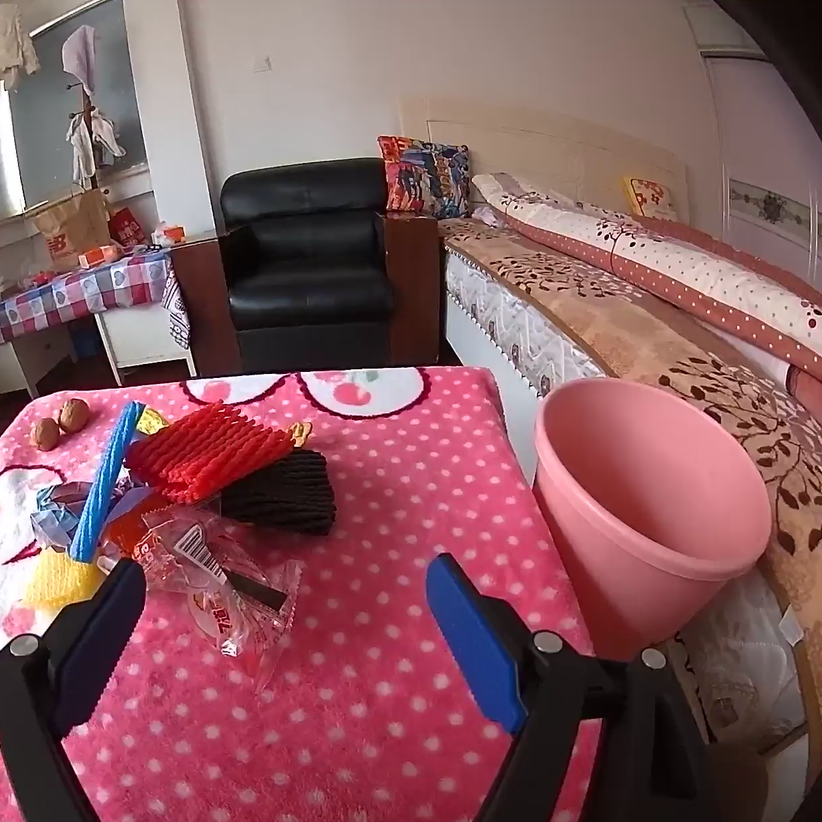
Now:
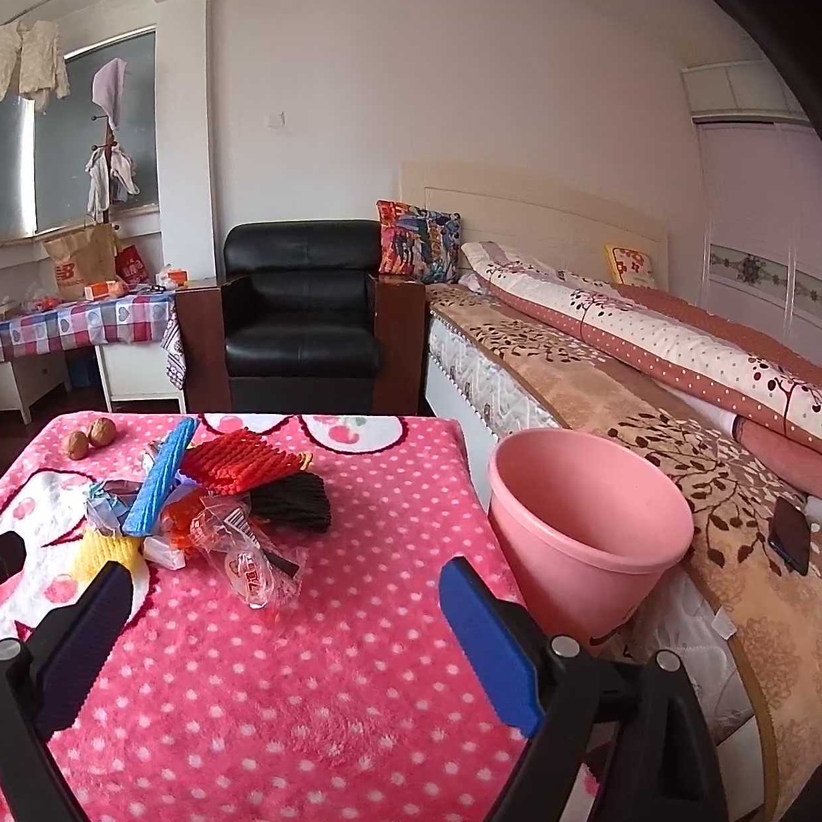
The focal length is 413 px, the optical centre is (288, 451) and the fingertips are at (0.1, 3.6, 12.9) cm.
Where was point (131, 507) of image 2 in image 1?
[79, 521]
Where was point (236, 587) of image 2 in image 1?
[204, 627]
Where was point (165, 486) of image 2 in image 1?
[102, 499]
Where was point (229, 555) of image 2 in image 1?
[188, 591]
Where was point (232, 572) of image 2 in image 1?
[197, 607]
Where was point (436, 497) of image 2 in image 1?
[470, 474]
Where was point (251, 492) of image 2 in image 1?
[222, 493]
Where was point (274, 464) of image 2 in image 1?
[252, 450]
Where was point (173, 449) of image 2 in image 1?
[114, 447]
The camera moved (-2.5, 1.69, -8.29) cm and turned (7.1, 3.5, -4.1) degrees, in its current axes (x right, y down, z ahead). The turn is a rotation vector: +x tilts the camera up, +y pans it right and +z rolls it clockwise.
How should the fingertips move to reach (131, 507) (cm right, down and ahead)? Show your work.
In image 1: (79, 521)
Lens distortion: too large to triangulate
Estimated depth: about 30.0 cm
Right of the camera: about -12.1 cm
Down from the camera: about 4.3 cm
Offset = (right, down, depth) - fingertips = (-12.1, 4.3, 30.0) - (0.1, 3.6, 12.9) = (-12.2, 0.7, 17.1) cm
Would the fingertips close on that exact spot? no
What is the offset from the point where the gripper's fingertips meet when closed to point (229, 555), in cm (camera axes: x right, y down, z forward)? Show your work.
In image 1: (188, 591)
Lens distortion: small
Without the rotation = (188, 591) rotated by (-7.1, -3.5, 4.1) degrees = (142, 645)
Disparity in y = 645 - 555 = 90 px
Pixels from centre = 645 - 451 = 194 px
Depth = (focal length * move down - pixels from centre * move ahead) / disparity = (413 * 1.69 - 194 * (-8.29)) / 90 = (697.97 - (-1608.26)) / 90 = 2306.23 / 90 = 25.6 cm
Right of the camera: about -3.8 cm
Down from the camera: about 6.7 cm
Offset = (right, down, depth) - fingertips = (-3.8, 6.7, 25.6) - (0.1, 3.6, 12.9) = (-3.9, 3.1, 12.7) cm
Would the fingertips close on that exact spot? no
